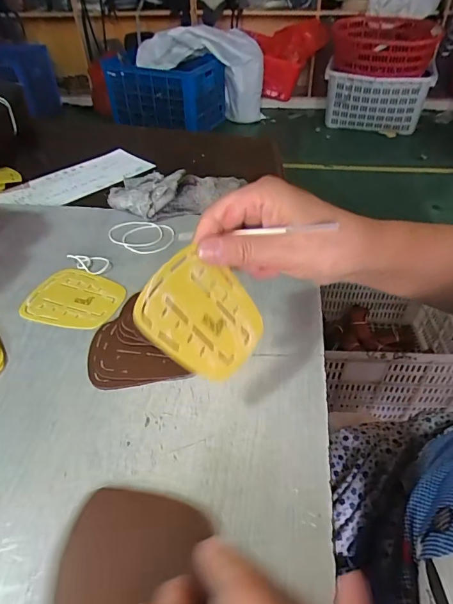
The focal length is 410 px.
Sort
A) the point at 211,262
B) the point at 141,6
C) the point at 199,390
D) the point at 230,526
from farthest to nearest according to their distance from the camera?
the point at 141,6 → the point at 199,390 → the point at 211,262 → the point at 230,526

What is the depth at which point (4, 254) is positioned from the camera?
432 mm

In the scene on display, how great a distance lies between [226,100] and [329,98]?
24.37 inches

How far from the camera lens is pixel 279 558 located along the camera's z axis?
223 mm

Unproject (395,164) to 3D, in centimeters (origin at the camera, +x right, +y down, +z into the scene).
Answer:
(93.0, -76.0, 224.9)

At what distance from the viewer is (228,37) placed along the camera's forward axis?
2.077 meters

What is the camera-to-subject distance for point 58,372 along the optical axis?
32.1 centimetres

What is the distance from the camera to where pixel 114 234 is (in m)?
0.457

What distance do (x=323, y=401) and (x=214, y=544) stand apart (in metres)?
0.121

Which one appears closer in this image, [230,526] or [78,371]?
[230,526]

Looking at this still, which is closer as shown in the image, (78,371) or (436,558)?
(436,558)

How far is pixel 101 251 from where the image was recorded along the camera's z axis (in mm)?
433

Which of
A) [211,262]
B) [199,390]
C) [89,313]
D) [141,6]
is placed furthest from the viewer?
[141,6]

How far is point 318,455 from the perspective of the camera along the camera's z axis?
0.872ft

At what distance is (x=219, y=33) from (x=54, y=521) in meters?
2.348

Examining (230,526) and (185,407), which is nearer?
(230,526)

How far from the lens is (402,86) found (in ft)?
7.303

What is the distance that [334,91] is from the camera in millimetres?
2421

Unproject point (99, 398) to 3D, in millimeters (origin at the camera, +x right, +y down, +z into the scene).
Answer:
(-95, 72, 303)

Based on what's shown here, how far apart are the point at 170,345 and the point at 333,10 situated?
2.665 metres

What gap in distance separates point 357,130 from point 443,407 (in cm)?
196.3

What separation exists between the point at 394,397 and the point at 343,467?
2.326 ft

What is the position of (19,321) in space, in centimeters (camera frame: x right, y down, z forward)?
(-18.2, 1.7, 35.8)
